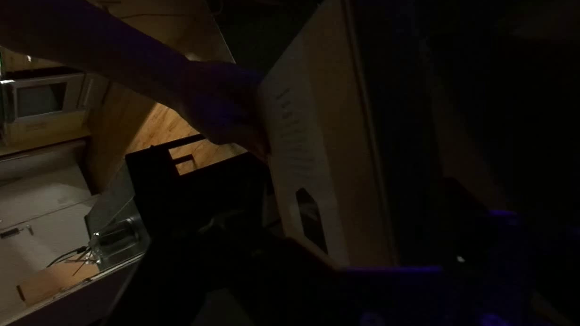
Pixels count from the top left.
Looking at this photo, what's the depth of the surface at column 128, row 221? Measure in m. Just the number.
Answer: 1.625
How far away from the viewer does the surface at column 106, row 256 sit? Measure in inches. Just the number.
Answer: 67.4
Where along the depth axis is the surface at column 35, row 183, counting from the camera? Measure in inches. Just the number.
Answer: 180.9
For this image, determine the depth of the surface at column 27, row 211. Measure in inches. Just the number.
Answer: 174.4
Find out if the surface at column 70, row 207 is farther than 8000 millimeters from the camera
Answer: no
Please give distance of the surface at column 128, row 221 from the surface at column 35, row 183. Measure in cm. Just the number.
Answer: 397.1
